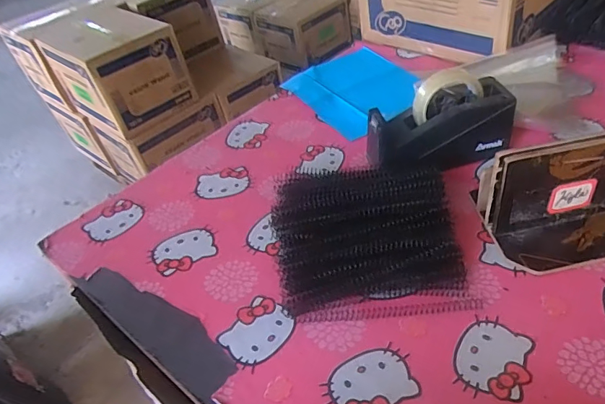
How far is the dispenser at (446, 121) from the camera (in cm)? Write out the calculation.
Endpoints: (366, 150), (515, 109)
Real span ≈ 21.8 cm
Apparent span = sqrt((515 - 366)^2 + (150 - 109)^2) = 155 px
Focal length ≈ 450 px
Depth = focal length * real span / apparent span = 450 * 21.8 / 155 = 63.3 cm
